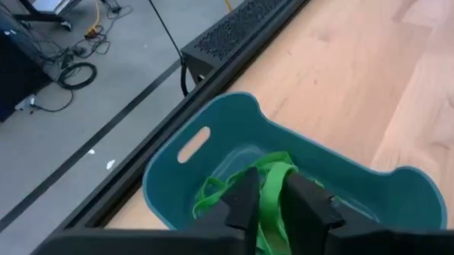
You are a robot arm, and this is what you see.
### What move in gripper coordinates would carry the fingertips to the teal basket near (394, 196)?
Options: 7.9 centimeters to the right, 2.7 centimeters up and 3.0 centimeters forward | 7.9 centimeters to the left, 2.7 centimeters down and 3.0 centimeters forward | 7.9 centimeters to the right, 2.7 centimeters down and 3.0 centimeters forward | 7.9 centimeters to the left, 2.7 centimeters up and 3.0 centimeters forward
7.9 centimeters to the right, 2.7 centimeters down and 3.0 centimeters forward

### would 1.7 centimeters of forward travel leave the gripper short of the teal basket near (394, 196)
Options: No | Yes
Yes

